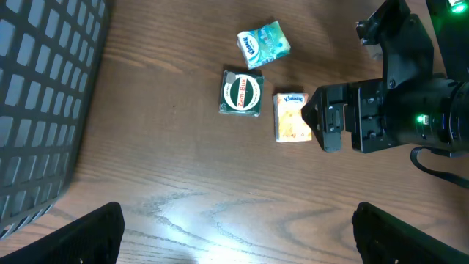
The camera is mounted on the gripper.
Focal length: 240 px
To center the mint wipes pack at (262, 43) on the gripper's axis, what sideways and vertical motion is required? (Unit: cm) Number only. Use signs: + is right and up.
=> (4.0, 3.5)
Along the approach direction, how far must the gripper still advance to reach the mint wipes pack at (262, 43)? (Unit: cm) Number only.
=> 30.9
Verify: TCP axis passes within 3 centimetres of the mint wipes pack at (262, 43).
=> no
